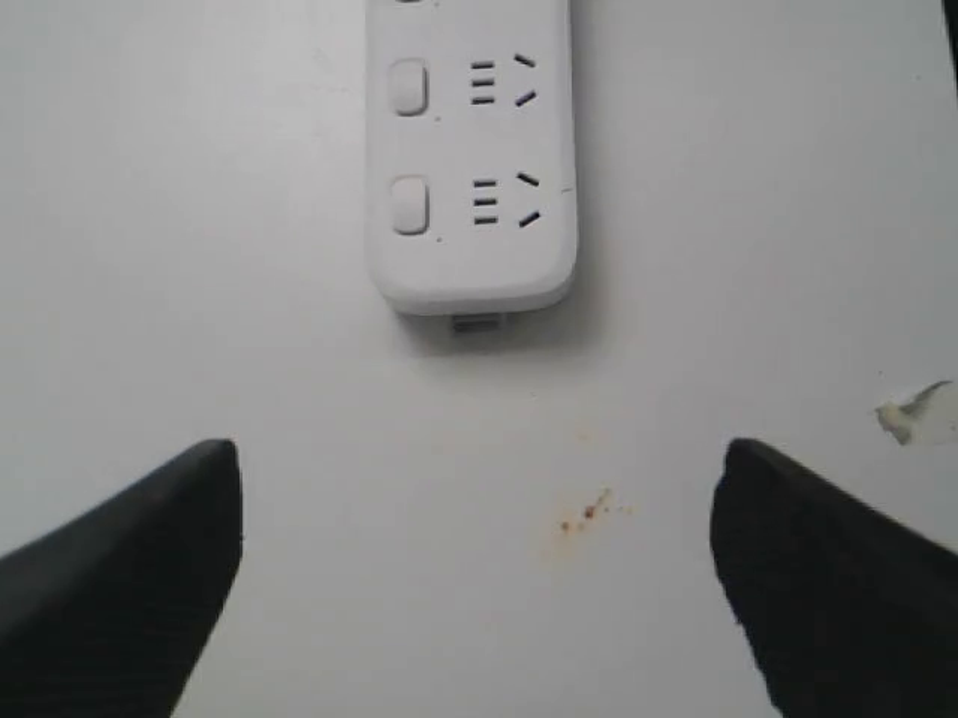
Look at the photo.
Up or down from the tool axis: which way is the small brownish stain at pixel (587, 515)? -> It's down.
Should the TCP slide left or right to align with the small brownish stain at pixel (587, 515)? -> Right, no doubt.
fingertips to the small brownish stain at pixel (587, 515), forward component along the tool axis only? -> It's 11.3 cm.
